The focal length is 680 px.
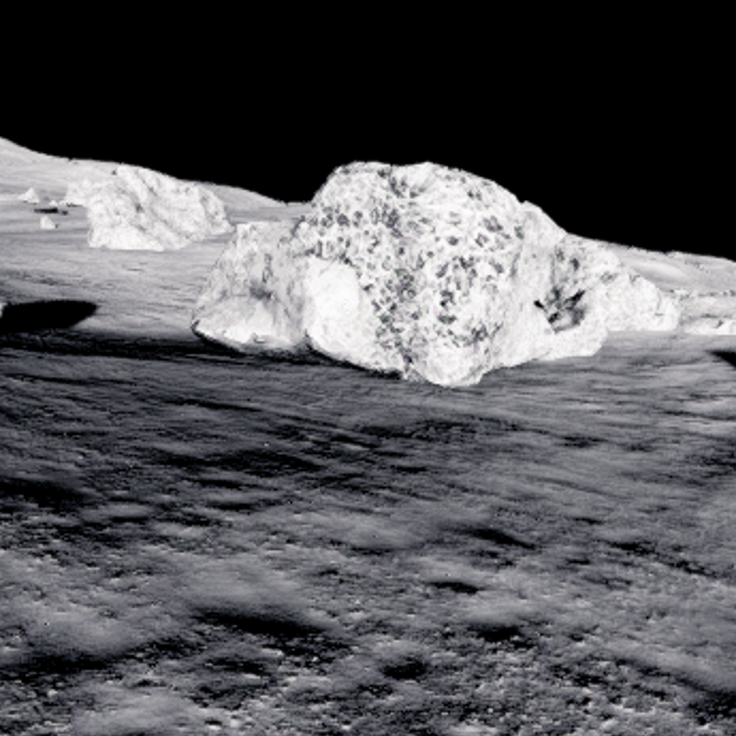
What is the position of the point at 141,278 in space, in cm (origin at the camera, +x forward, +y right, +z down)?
(5319, -1656, -649)

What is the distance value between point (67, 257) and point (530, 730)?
59.6m

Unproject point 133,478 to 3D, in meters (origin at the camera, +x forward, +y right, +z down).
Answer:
(9.88, -3.26, 1.59)

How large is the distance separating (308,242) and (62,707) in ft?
67.7

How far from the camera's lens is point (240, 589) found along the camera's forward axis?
22.7 ft

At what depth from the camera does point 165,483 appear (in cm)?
988

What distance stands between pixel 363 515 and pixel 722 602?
16.1 ft

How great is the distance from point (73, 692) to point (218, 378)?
50.0 ft

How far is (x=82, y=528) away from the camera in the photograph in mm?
7911

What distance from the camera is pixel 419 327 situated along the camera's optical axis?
22.7 meters

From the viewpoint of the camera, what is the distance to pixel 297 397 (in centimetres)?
1829

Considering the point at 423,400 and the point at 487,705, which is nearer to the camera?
the point at 487,705

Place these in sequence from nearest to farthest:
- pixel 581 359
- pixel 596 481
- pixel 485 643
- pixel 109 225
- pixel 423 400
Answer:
pixel 485 643 → pixel 596 481 → pixel 423 400 → pixel 581 359 → pixel 109 225

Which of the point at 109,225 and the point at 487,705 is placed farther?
the point at 109,225

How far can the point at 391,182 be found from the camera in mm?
23192

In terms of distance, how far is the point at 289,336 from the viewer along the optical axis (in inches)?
975

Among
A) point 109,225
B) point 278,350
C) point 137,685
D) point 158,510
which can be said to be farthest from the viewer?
point 109,225

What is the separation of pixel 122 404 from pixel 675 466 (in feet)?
41.2

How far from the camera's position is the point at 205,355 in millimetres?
26472

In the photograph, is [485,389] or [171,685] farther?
[485,389]

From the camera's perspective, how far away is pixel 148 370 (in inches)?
787

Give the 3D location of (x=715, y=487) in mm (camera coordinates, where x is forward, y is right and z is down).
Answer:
(14284, 7698, 2639)

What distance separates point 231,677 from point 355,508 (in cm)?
455
